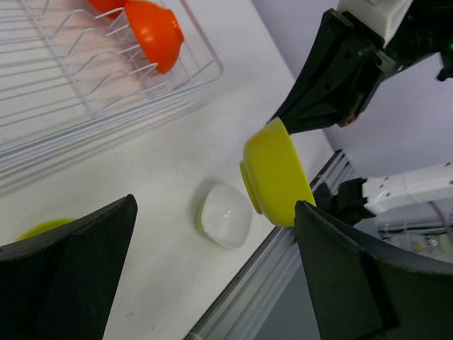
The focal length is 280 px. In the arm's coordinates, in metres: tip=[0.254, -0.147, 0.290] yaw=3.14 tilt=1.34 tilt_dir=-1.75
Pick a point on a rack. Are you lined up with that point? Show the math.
Rack: at (78, 76)
Spot straight below the gripper: (88, 252)
Offset right in the image ≈ -0.066 m
Offset up in the image ≈ 0.248 m
Image right, in the arm's axes = (cos(yaw), sin(yaw)) = (cos(3.14), sin(3.14)) = (-1.000, 0.002)
Image up, in the arm's axes = (-sin(yaw), cos(yaw)) = (-0.002, -1.000)
Move = offset right × image right + offset up × image up = -0.066 × (-1.000, 0.002) + 0.248 × (-0.002, -1.000) = (0.066, -0.248) m
Goal = tip + move = (0.254, -0.147) + (0.066, -0.248) = (0.320, -0.395) m
Distance to move = √(0.066² + (-0.248)²) = 0.257 m
Lined up (within 0.02 m)? 0.257 ≥ 0.02, so no
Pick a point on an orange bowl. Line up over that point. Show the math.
Orange bowl: at (154, 26)
Spot straight below the gripper: (88, 252)
Offset right in the image ≈ 0.002 m
Offset up in the image ≈ 0.297 m
Image right, in the arm's axes = (cos(yaw), sin(yaw)) = (cos(3.14), sin(3.14)) = (-1.000, 0.002)
Image up, in the arm's axes = (-sin(yaw), cos(yaw)) = (-0.002, -1.000)
Move = offset right × image right + offset up × image up = 0.002 × (-1.000, 0.002) + 0.297 × (-0.002, -1.000) = (-0.003, -0.297) m
Goal = tip + move = (0.254, -0.147) + (-0.003, -0.297) = (0.251, -0.444) m
Distance to move = √((-0.003)² + (-0.297)²) = 0.297 m
Lined up before moving (within 0.02 m)? 0.297 ≥ 0.02, so no
